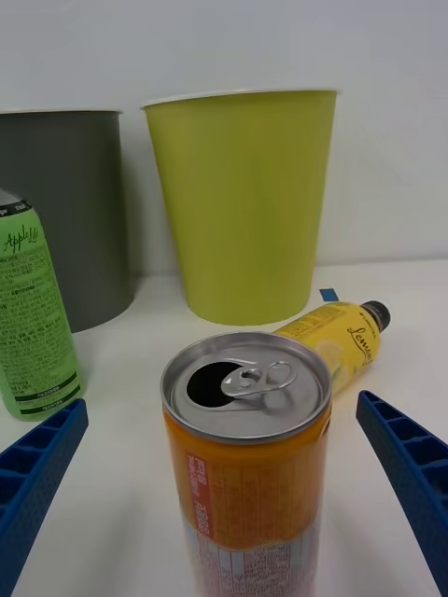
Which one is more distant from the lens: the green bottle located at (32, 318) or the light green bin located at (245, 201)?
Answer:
the light green bin
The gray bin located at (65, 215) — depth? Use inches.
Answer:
14.3 inches
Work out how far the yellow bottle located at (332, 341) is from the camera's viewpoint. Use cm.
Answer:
26.6 centimetres
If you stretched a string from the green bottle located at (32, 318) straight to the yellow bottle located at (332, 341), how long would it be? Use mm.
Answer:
216 millimetres
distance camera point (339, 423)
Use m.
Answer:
0.270 metres
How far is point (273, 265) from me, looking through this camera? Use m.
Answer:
0.379 metres
